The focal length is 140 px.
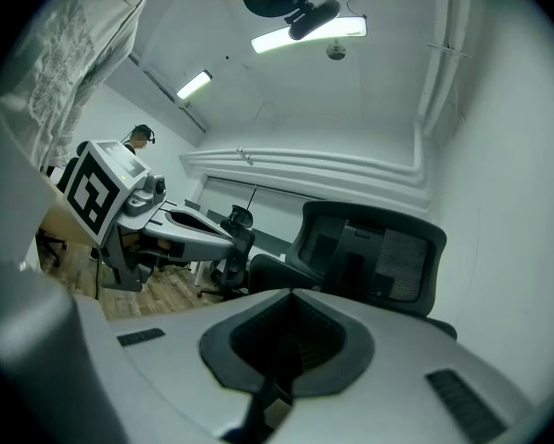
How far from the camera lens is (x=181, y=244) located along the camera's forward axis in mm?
151

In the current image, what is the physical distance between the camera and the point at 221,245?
172 mm

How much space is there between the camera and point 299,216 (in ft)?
7.38

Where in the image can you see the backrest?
[377, 258]

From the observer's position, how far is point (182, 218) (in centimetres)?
19.2

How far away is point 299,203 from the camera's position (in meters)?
2.29

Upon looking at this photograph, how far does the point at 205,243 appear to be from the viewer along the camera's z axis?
0.16m

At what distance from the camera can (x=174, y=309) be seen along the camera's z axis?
44.47 inches
